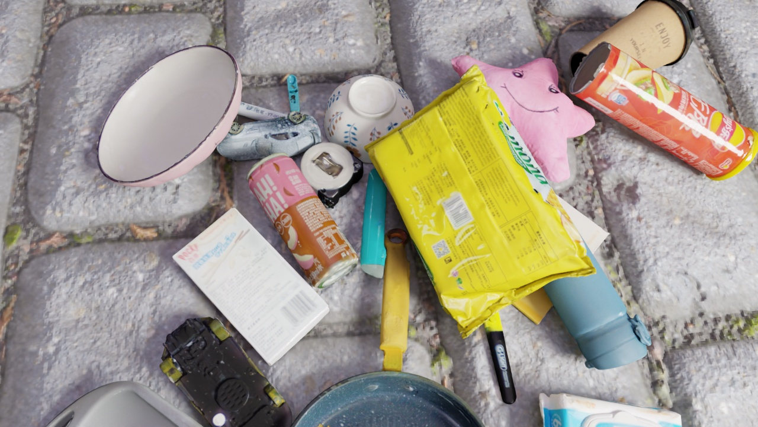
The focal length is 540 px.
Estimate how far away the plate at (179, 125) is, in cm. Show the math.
Edge pixels: (108, 179), (232, 55)
Real size: about 19.8 cm
Size in pixels = sqrt((232 - 108)^2 + (179 - 55)^2) = 175 px
Distance = focal length * real size / size in pixels = 540 * 19.8 / 175 = 61.1 cm
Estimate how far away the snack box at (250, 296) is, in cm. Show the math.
Edge pixels: (203, 231), (301, 339)
Real size: about 15.6 cm
Size in pixels = sqrt((301 - 203)^2 + (339 - 231)^2) = 146 px
Distance = focal length * real size / size in pixels = 540 * 15.6 / 146 = 57.7 cm
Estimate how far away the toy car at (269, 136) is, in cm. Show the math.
Edge pixels: (216, 150), (320, 128)
Real size: about 12.3 cm
Size in pixels = sqrt((320 - 216)^2 + (150 - 128)^2) = 106 px
Distance = focal length * real size / size in pixels = 540 * 12.3 / 106 = 62.7 cm
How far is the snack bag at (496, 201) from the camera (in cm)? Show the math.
Edge pixels: (469, 68), (590, 274)
Real size: about 24.8 cm
Size in pixels = sqrt((590 - 469)^2 + (274 - 68)^2) = 239 px
Distance = focal length * real size / size in pixels = 540 * 24.8 / 239 = 56.0 cm
